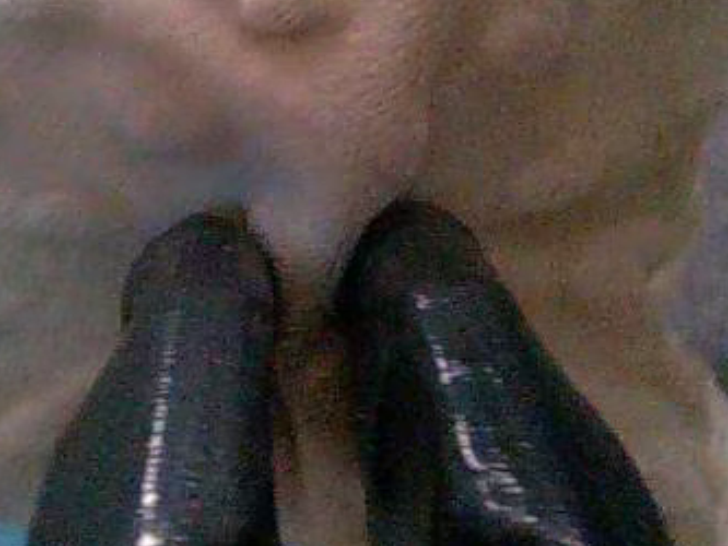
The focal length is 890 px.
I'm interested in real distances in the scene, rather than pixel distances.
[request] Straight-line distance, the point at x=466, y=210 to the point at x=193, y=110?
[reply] 3.3 cm
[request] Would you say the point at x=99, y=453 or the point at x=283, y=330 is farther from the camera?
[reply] the point at x=283, y=330
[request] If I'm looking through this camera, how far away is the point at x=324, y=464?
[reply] 9.8 cm
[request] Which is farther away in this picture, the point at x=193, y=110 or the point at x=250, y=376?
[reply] the point at x=193, y=110
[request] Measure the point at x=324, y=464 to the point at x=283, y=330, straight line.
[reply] 1.6 cm
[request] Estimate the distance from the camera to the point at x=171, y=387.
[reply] 6.5 cm
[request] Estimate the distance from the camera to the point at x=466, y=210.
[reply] 10.3 cm
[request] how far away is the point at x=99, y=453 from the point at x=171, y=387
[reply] 0.7 cm
